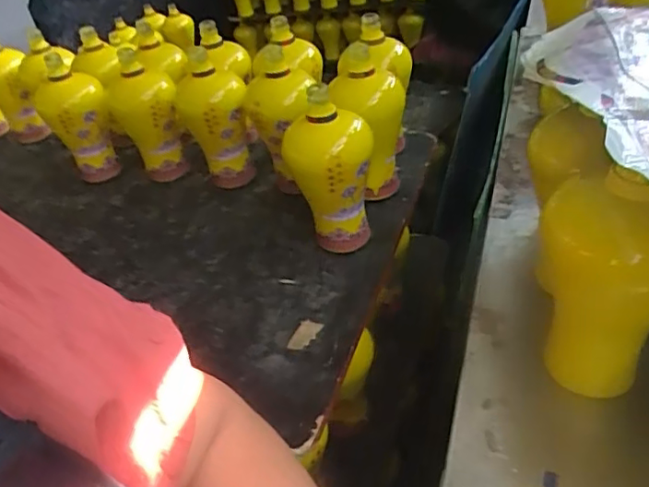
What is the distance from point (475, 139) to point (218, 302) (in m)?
0.78

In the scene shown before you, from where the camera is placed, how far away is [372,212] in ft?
2.68

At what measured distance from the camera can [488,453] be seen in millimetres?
428

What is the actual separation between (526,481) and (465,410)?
0.07 meters

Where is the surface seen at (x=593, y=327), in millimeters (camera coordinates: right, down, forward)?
(189, 59, 417)

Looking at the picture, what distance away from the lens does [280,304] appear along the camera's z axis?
2.246 ft

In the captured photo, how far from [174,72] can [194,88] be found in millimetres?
164

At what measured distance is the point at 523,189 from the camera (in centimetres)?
67.9

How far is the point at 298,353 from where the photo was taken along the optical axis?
0.63 meters

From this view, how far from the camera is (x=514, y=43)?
2.826ft

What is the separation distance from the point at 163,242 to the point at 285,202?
17.8cm

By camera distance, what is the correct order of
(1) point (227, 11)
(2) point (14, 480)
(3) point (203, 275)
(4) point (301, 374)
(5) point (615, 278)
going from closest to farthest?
1. (2) point (14, 480)
2. (5) point (615, 278)
3. (4) point (301, 374)
4. (3) point (203, 275)
5. (1) point (227, 11)

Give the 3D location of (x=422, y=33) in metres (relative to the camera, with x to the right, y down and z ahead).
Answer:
(0.247, -0.528, 1.490)

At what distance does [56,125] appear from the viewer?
2.902ft

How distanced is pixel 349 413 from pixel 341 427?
21mm

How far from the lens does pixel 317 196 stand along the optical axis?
673 mm

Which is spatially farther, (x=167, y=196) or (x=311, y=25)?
(x=311, y=25)

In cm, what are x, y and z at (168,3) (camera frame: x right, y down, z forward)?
(-43.2, -66.4, 163.5)

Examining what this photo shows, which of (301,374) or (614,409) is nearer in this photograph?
(614,409)

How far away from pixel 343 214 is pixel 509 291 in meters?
0.23

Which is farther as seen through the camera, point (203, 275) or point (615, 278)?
point (203, 275)

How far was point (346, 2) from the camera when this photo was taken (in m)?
1.62

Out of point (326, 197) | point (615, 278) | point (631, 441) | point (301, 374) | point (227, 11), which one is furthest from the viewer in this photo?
point (227, 11)
